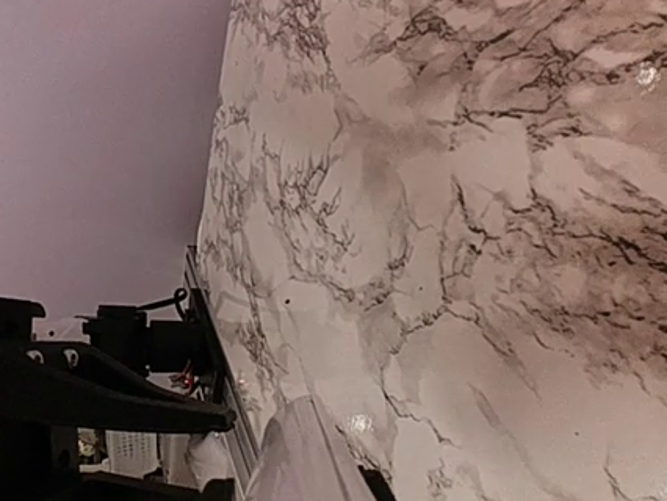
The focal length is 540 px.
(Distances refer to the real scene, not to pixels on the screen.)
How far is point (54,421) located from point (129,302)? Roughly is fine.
71 cm.
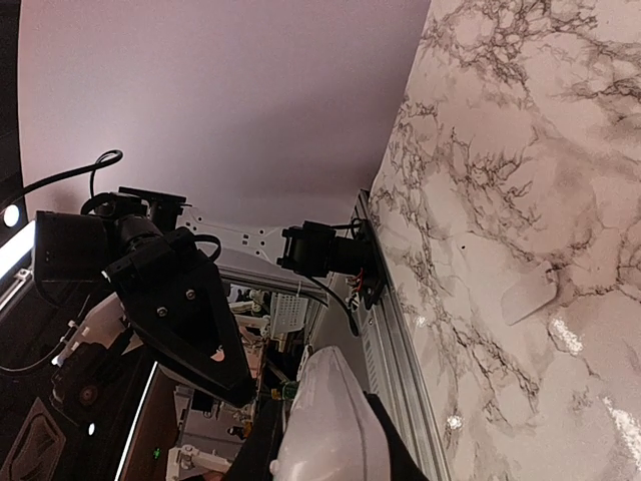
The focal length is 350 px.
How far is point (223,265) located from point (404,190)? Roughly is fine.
53 cm.
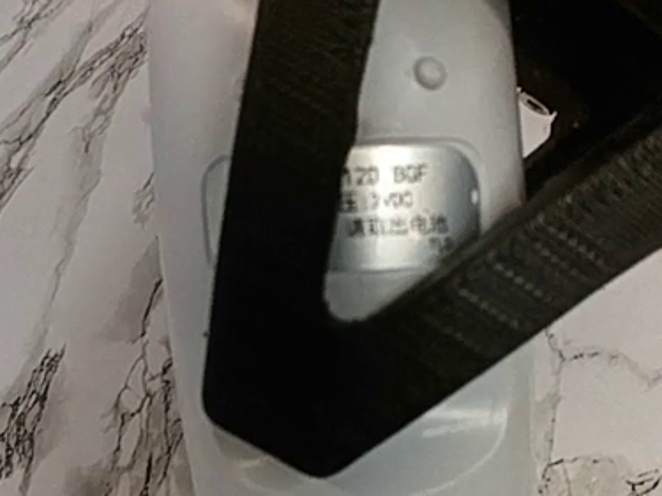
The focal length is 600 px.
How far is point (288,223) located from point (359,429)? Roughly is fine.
2 cm.
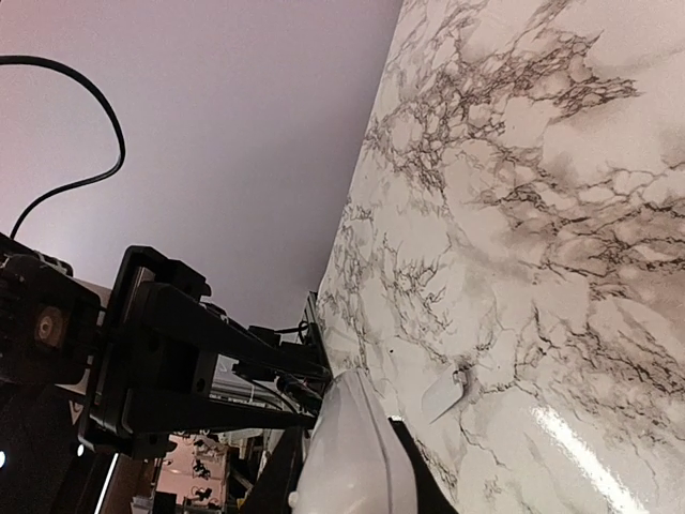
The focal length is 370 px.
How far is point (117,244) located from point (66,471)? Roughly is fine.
450 cm.
